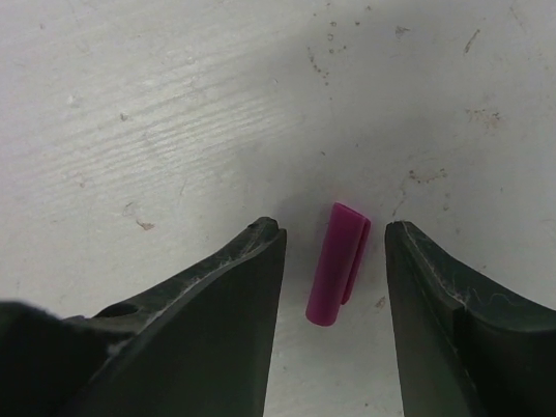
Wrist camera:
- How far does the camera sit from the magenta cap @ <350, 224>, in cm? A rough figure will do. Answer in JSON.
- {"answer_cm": 15}
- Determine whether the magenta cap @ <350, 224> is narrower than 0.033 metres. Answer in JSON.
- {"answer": true}
